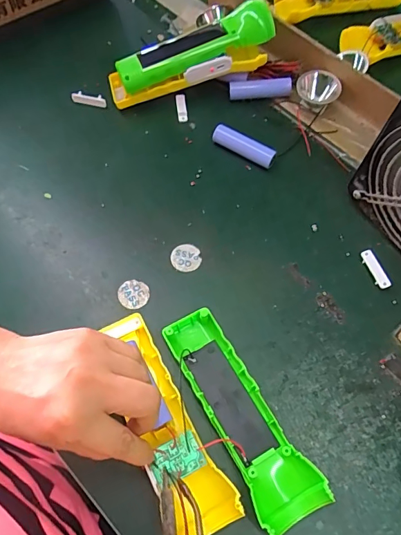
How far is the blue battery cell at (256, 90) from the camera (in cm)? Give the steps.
Opposite edges: (229, 91), (292, 87)
True size ≈ 6.8 cm
Size in the image = √((292 - 229)² + (91 - 87)²) = 63 px
Focal length ≈ 420 px
Depth = focal length · true size / size in the image = 420 · 6.8 / 63 = 45.3 cm
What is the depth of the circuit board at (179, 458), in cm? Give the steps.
Opposite edges: (148, 475), (198, 445)
True size ≈ 4.0 cm
Size in the image = √((198 - 148)² + (475 - 445)²) = 58 px
Depth = focal length · true size / size in the image = 420 · 4.0 / 58 = 29.0 cm
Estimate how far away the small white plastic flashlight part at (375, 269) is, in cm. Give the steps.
Opposite edges: (363, 250), (386, 288)
True size ≈ 3.9 cm
Size in the image = √((386 - 363)² + (288 - 250)²) = 44 px
Depth = focal length · true size / size in the image = 420 · 3.9 / 44 = 37.2 cm
